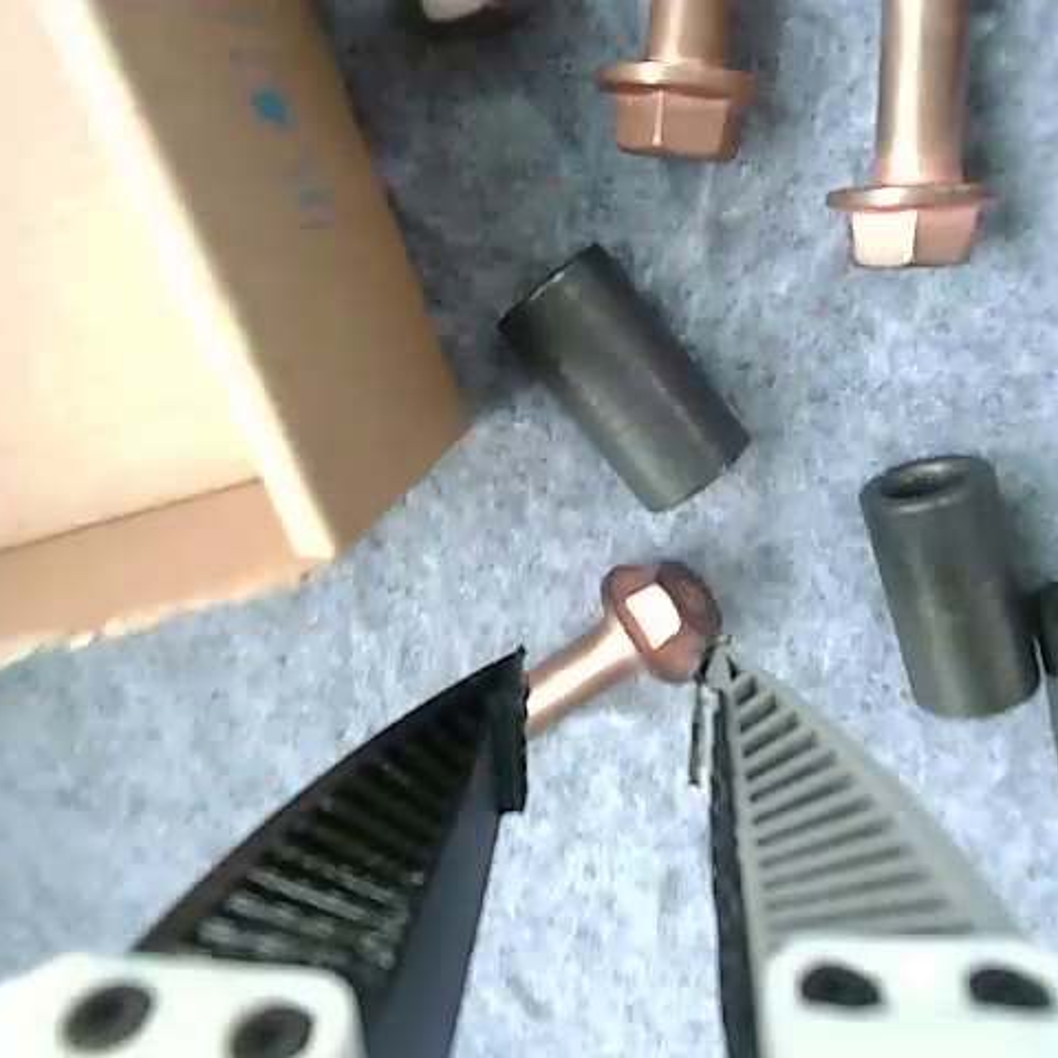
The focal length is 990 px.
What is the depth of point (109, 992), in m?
0.074
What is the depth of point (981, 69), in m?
0.120
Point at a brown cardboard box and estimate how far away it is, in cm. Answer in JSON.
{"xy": [164, 375], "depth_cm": 15.5}
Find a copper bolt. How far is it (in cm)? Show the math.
Location: (682, 100)
Edges: (600, 80), (752, 80)
Size in the image = 752 - 600 = 152 px
True size ≈ 1.7 cm
Depth = focal length * true size / size in the image = 990 * 1.7 / 152 = 11.1 cm
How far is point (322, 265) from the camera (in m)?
0.114
